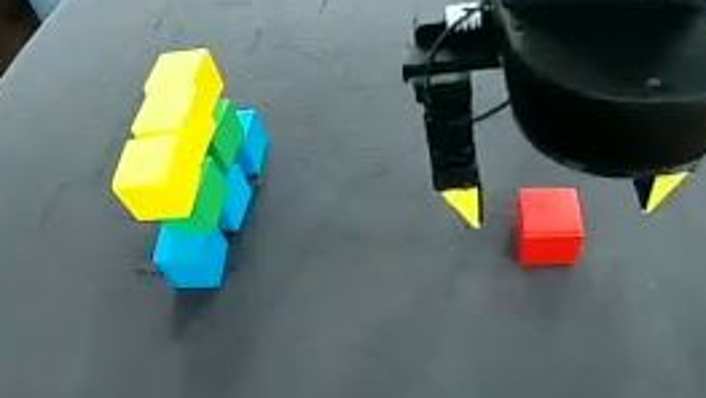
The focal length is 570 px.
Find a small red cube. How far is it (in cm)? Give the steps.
Position in the image: (548, 213)
Edges: (550, 189), (550, 264)
Size in the image = 264 - 189 = 75 px
Real size ≈ 3.9 cm
Depth = focal length * real size / size in the image = 570 * 3.9 / 75 = 29.6 cm
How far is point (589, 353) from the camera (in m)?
0.267
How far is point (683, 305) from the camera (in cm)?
27.2
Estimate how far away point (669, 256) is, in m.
0.288
